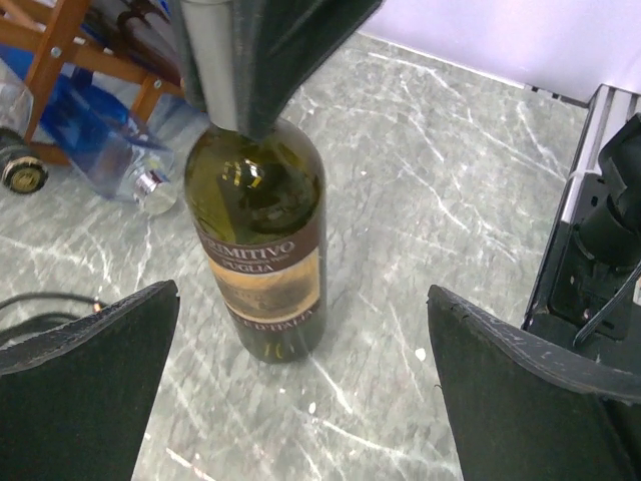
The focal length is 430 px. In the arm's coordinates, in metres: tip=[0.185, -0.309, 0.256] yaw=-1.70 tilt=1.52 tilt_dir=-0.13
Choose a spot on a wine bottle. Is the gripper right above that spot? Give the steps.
Wine bottle: at (253, 177)
Spot straight below the gripper: (305, 444)
Gap right in the image ≈ -0.024 m
Gap up in the image ≈ 0.066 m
Image right, in the arm's axes = (cos(yaw), sin(yaw)) = (cos(-1.70), sin(-1.70)) = (-0.129, -0.992)
Image up, in the arm's axes = (-sin(yaw), cos(yaw)) = (0.992, -0.129)
Move = gap right · image right + gap up · image up = -0.024 · (-0.129, -0.992) + 0.066 · (0.992, -0.129) = (0.069, 0.015) m
Goal = tip + move = (0.185, -0.309) + (0.069, 0.015) = (0.254, -0.294) m
Distance to move = √(0.069² + 0.015²) = 0.071 m
Lined up (within 0.02 m)? 0.071 ≥ 0.02, so no
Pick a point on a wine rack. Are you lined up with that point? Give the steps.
Wine rack: at (29, 25)
Spot straight below the gripper: (305, 444)
Gap right in the image ≈ -0.238 m
Gap up in the image ≈ 0.281 m
Image right, in the arm's axes = (cos(yaw), sin(yaw)) = (cos(-1.70), sin(-1.70)) = (-0.129, -0.992)
Image up, in the arm's axes = (-sin(yaw), cos(yaw)) = (0.992, -0.129)
Move = gap right · image right + gap up · image up = -0.238 · (-0.129, -0.992) + 0.281 · (0.992, -0.129) = (0.309, 0.200) m
Goal = tip + move = (0.185, -0.309) + (0.309, 0.200) = (0.494, -0.109) m
Distance to move = √(0.309² + 0.200²) = 0.368 m
Lined up (within 0.02 m)? 0.368 ≥ 0.02, so no
